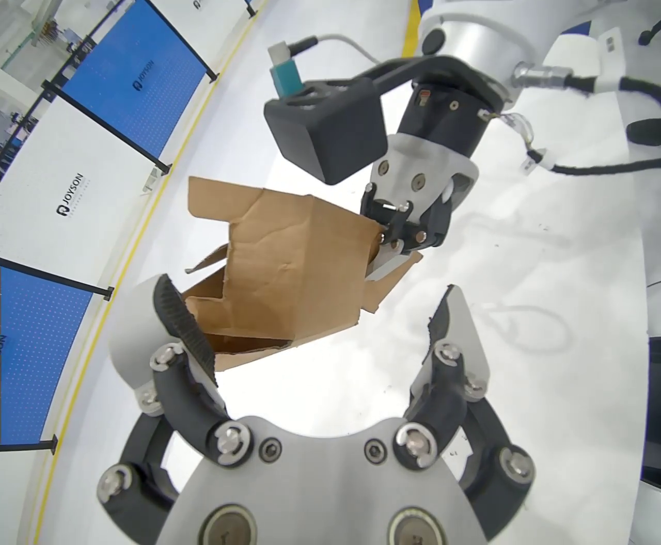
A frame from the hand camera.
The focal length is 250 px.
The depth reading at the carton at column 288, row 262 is fourteen centimetres.
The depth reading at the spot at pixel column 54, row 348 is one hundred eighty-seven centimetres.
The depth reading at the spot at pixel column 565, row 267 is twenty-six centimetres.
